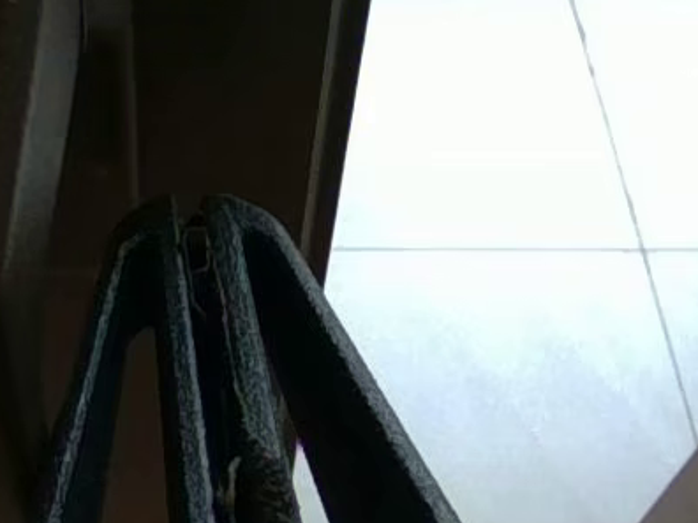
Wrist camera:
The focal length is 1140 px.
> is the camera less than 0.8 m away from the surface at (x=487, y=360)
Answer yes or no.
No
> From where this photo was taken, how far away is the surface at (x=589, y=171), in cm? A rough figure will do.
152 cm
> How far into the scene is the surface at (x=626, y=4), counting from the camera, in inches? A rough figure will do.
66 in
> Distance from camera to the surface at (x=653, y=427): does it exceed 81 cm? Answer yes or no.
Yes
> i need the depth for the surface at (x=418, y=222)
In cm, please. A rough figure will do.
145 cm
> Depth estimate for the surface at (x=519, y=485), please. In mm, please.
1268 mm
